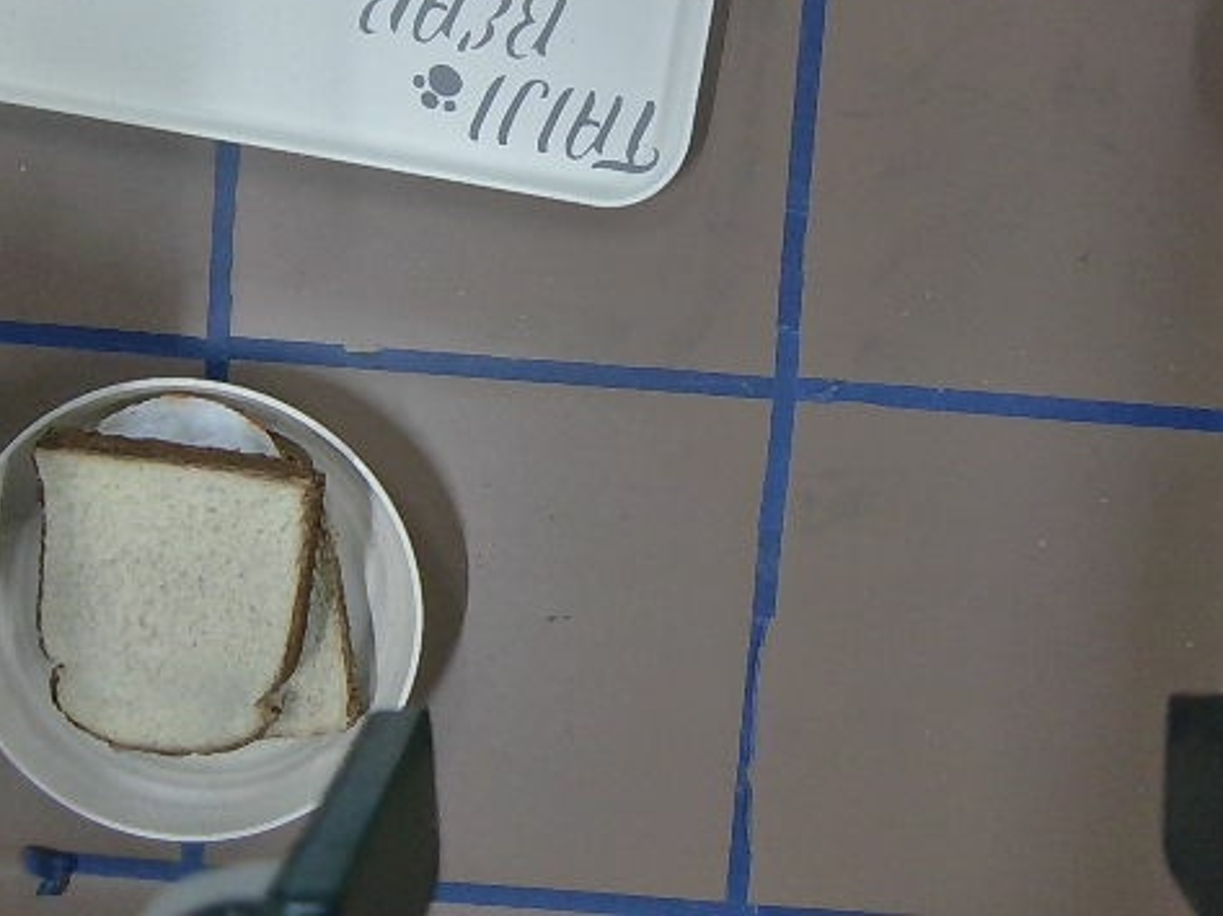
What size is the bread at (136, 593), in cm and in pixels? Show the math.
Actual size ≈ 10.7 cm
Edges: (39, 581), (306, 614)
Size in the image = sqrt((306 - 39)^2 + (614 - 581)^2) = 269 px
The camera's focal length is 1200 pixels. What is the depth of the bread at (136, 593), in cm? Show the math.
Distance = focal length * actual size / size in the image = 1200 * 10.7 / 269 = 47.7 cm
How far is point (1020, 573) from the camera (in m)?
0.528
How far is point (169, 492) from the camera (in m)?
0.474
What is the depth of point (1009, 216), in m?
0.515
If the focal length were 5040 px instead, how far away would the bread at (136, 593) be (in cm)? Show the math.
Distance = focal length * actual size / size in the image = 5040 * 10.7 / 269 = 200.5 cm
